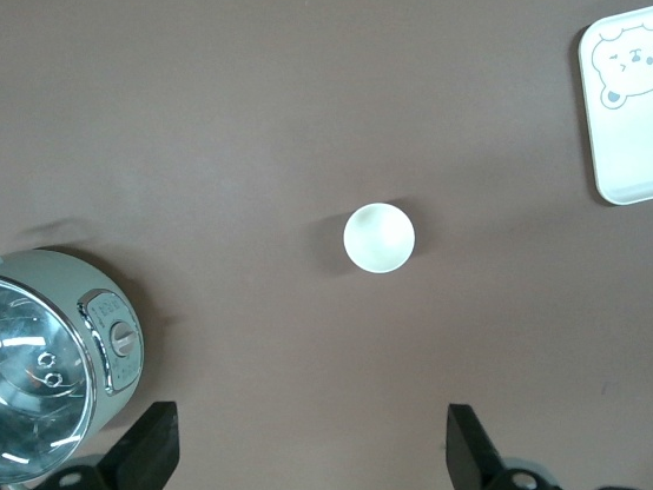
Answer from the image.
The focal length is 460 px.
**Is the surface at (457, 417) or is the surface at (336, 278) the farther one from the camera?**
surface at (336, 278)

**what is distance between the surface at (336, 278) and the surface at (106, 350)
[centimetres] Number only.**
27.9

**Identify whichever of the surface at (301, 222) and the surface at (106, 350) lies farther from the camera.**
surface at (301, 222)

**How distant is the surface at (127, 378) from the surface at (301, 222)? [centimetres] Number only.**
28.0

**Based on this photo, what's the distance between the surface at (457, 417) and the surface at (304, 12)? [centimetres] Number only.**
53.1

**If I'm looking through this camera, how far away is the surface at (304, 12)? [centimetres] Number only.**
54.8

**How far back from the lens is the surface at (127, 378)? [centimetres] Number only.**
54.2

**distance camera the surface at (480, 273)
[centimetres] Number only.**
58.4

